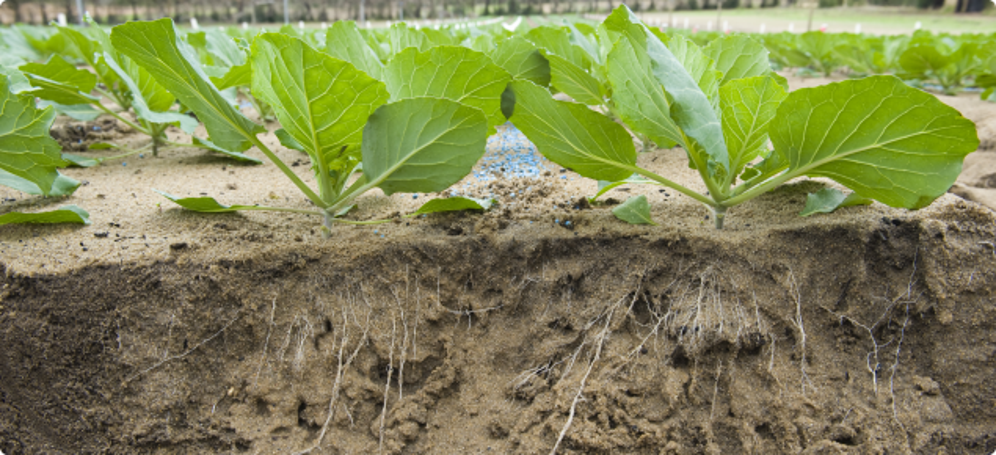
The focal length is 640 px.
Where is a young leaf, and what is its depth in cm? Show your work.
Position in the image: (874, 138)
Endpoints: (772, 123), (974, 149)
Span in pixels = √((974 - 772)² + (149 - 123)²) = 204 px
True span ≈ 12.6 cm
Distance = focal length · true span / span in pixels = 640 · 12.6 / 204 = 39.5 cm
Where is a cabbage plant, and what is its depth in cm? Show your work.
Position in the image: (338, 113)
Endpoints: (115, 47), (485, 138)
Span in pixels = √((485 - 115)² + (138 - 47)²) = 381 px
True span ≈ 24.9 cm
Distance = focal length · true span / span in pixels = 640 · 24.9 / 381 = 41.8 cm
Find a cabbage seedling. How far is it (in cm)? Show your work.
Position in the image: (744, 123)
Endpoints: (515, 94), (976, 148)
Span in pixels = √((976 - 515)² + (148 - 94)²) = 464 px
True span ≈ 30.4 cm
Distance = focal length · true span / span in pixels = 640 · 30.4 / 464 = 41.9 cm
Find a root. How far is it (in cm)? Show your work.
Position in the image: (800, 331)
Endpoints: (791, 269), (805, 394)
Span in pixels = √((805 - 791)² + (394 - 269)²) = 126 px
True span ≈ 9.0 cm
Distance = focal length · true span / span in pixels = 640 · 9.0 / 126 = 45.7 cm
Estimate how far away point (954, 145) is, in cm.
38.0
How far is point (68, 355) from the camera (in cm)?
43.0
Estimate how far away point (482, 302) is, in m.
0.473
